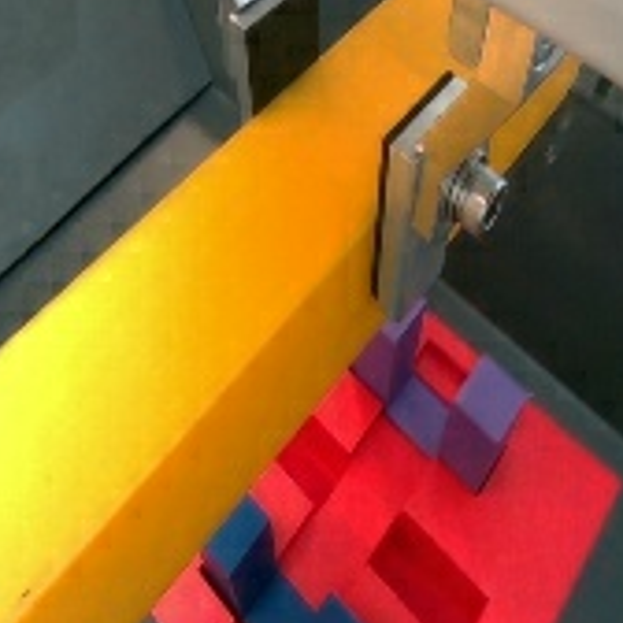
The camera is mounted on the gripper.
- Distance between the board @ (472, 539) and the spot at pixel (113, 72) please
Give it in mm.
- Somewhere around 433 mm.
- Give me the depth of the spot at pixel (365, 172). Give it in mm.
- 142 mm from the camera.
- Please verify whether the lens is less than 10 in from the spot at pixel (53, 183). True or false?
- false
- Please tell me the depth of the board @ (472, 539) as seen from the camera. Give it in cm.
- Close to 34 cm.
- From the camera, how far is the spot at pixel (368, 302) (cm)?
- 15 cm.
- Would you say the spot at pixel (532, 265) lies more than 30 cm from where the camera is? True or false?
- true
